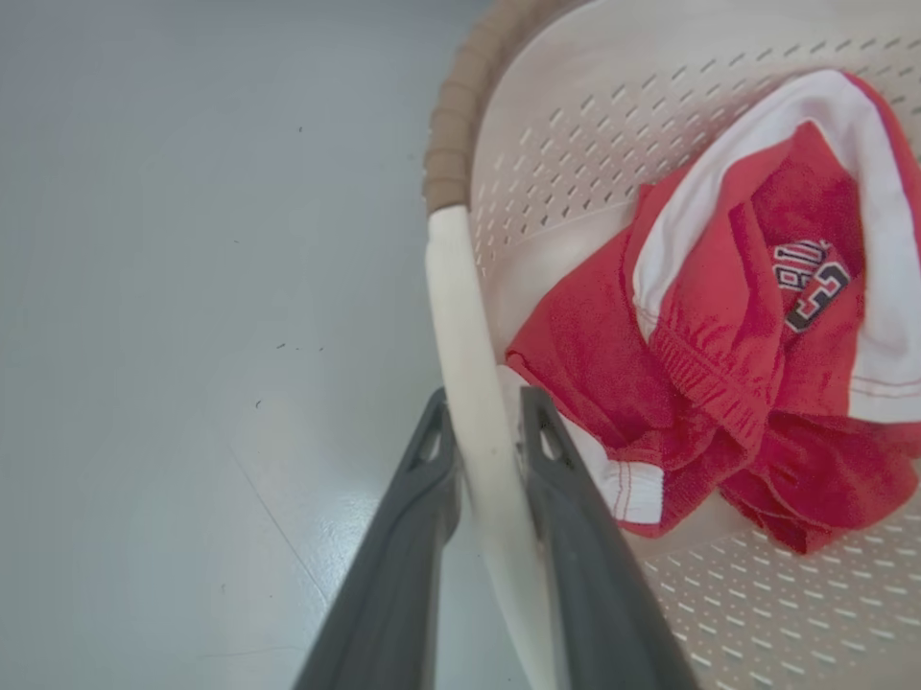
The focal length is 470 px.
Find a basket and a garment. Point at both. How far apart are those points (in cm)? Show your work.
Basket: pixel (848, 613), depth: about 17.9 cm
Garment: pixel (732, 344), depth: about 18.0 cm
Difference across the image: about 11.7 cm
Depth difference = 18.0 - 17.9 = 0.1 cm
Total distance = sqrt(difference across the image^2 + depth difference^2) = sqrt(11.7^2 + 0.1^2) = 11.7 cm
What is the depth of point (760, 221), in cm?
19.5
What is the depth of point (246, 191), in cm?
25.6
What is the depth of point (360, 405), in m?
0.251
